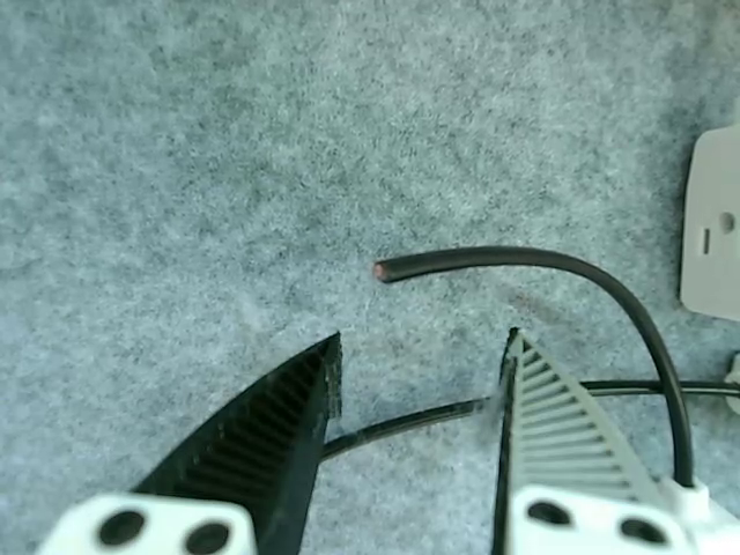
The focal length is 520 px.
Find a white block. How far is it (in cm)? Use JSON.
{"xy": [712, 226], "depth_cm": 13.4}
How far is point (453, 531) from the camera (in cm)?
14.8
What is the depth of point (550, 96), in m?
0.14
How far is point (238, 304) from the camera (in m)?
0.13
